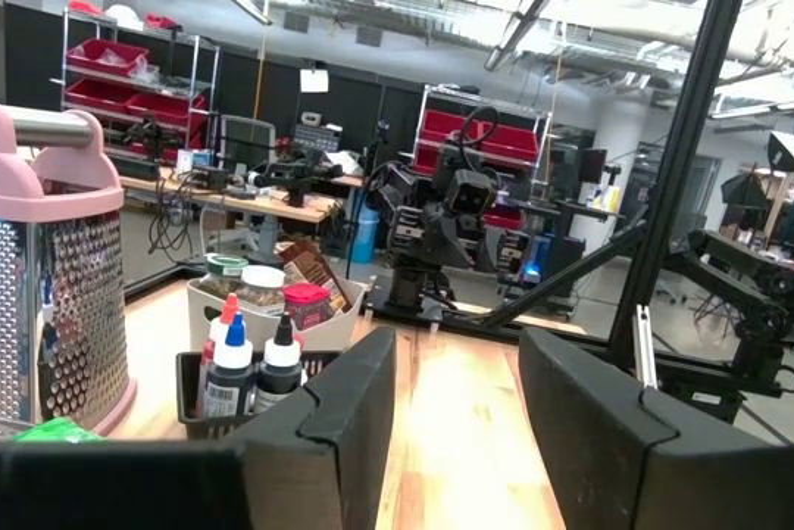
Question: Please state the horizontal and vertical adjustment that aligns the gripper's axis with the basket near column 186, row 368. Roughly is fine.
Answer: Left by 198 mm, down by 152 mm.

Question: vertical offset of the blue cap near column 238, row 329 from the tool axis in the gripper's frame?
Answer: Down by 112 mm.

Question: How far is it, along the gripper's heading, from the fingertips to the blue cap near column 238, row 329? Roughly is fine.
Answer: Around 231 mm.

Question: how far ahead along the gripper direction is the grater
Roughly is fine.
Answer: Around 192 mm.

